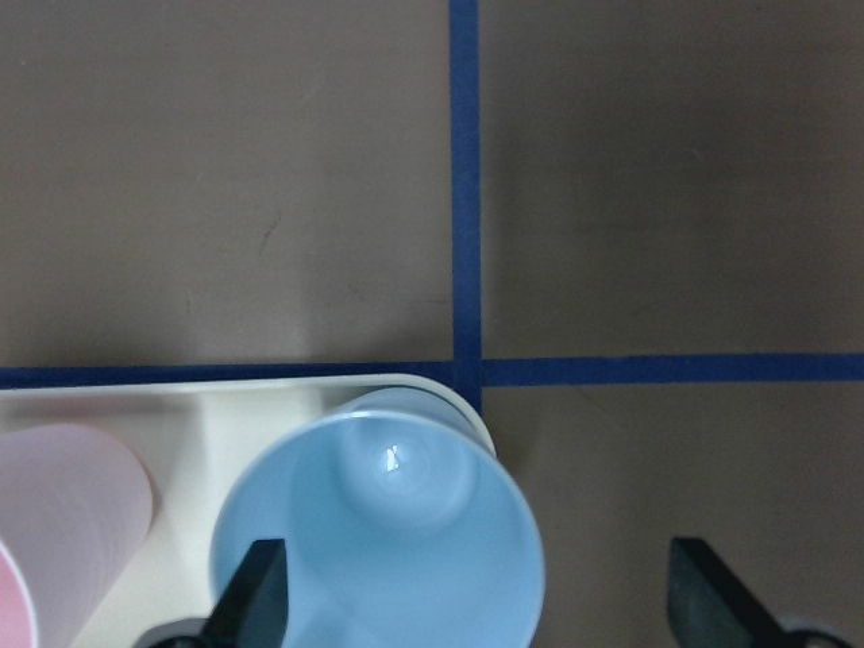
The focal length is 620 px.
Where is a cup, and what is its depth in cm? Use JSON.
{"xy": [400, 516], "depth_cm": 21.7}
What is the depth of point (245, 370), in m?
0.221
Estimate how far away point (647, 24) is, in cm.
20.7
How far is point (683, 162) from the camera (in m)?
0.211
